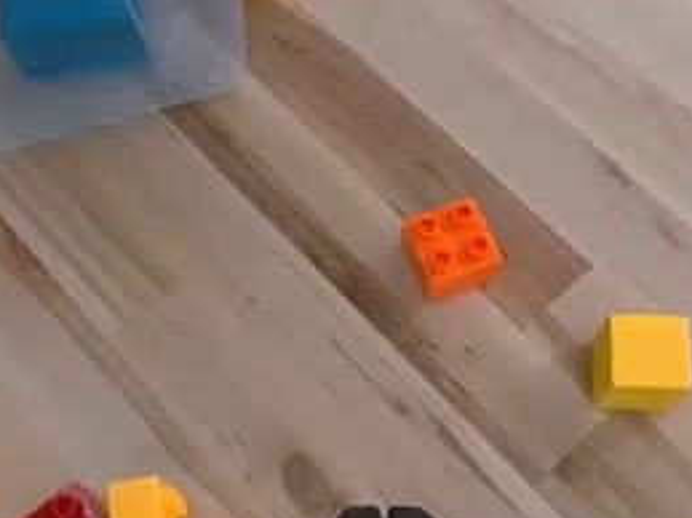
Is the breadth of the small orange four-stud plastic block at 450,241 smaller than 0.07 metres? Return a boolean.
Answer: True
